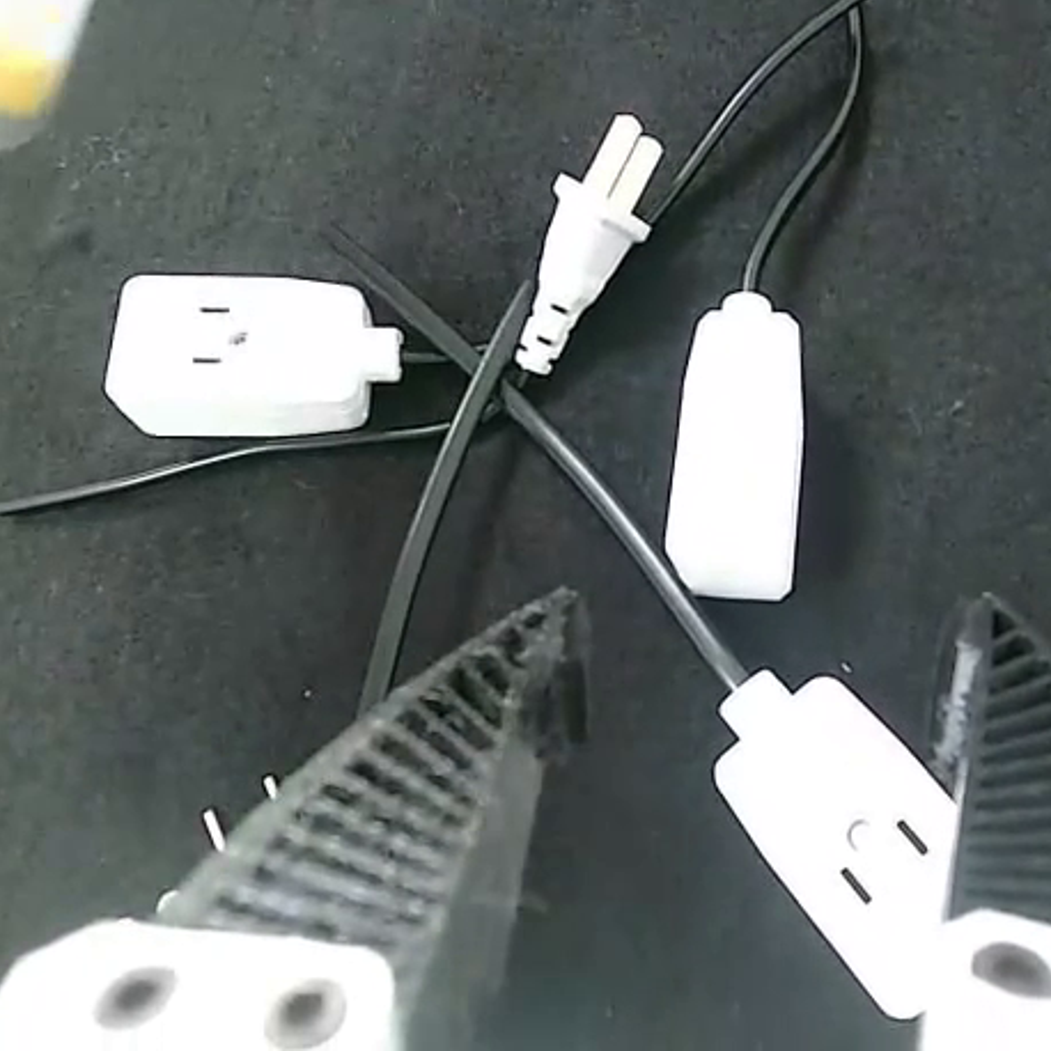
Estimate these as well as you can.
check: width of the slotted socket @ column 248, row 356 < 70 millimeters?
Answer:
yes
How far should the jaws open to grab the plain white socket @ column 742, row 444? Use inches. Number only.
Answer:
0.9
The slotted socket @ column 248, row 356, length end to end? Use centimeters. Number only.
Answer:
5.9
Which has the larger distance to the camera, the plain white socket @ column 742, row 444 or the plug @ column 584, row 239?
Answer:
plug
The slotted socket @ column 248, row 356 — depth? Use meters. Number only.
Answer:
0.213
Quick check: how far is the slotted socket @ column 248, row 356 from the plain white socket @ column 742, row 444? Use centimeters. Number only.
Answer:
10.5
